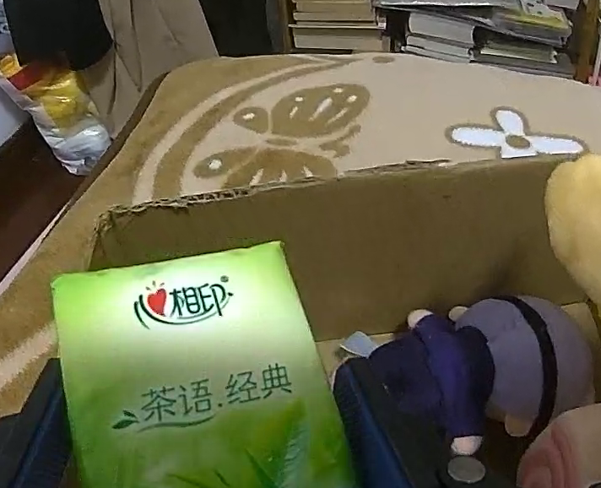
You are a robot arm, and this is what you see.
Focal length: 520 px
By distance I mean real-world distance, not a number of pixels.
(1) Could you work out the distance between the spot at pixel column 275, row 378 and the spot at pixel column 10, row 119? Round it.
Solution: 125 centimetres
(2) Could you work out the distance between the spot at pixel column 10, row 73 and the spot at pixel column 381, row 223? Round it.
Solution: 101 centimetres
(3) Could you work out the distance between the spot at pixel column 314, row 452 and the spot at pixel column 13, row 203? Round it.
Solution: 124 centimetres
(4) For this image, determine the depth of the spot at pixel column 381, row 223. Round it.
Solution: 20 centimetres
